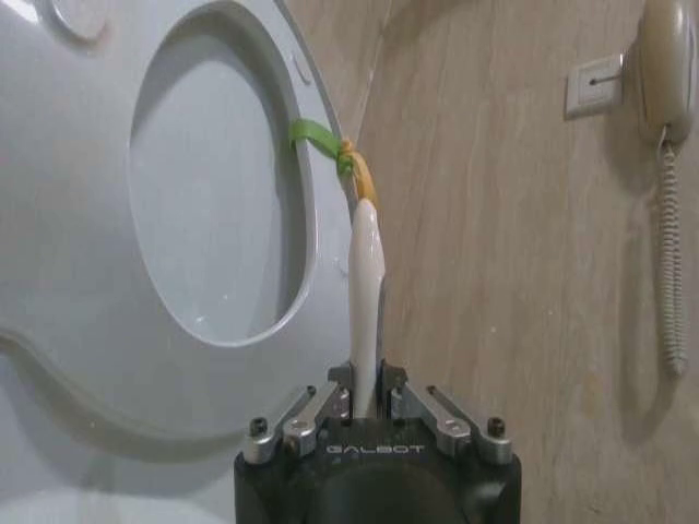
(1) From the camera's point of view, is the spot at pixel x=134, y=88 or the green-yellow tag @ x=339, y=154 farther away?
Solution: green-yellow tag @ x=339, y=154
(2) The spot at pixel x=319, y=234 or the spot at pixel x=516, y=271, farther from camera?
Solution: spot at pixel x=516, y=271
(3) Compute the depth of the spot at pixel x=31, y=56 in camera coordinates. (Unit: cm) Digits only.
Solution: 23.5
(4) camera to the spot at pixel x=101, y=499 distance pls
(Unit: cm) Digits only.
Solution: 28.7
(5) What depth would a depth sensor at the camera report for the spot at pixel x=342, y=152 (cm)? Digits only.
Solution: 50.4
(6) Estimate the real-world distance between the green-yellow tag @ x=339, y=154 and the spot at pixel x=319, y=234. (Unit: cm) Digits only.
Solution: 12.1
